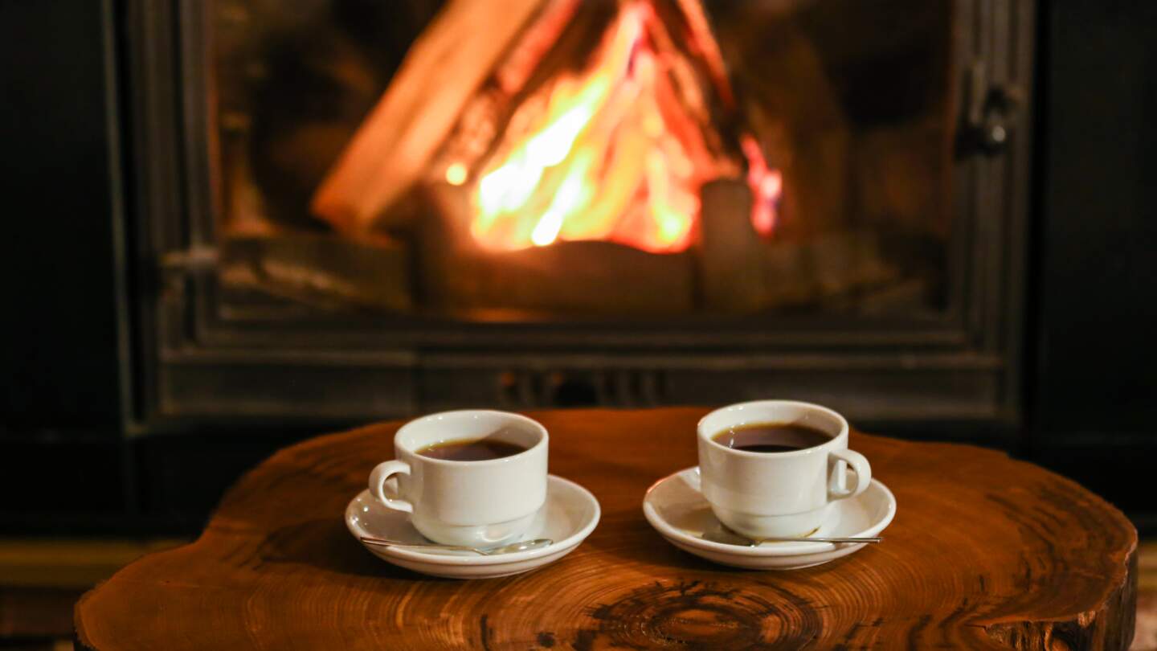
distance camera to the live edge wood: 1.1 meters
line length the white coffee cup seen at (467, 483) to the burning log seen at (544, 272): 0.8 meters
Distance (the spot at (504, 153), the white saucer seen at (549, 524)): 0.8 meters
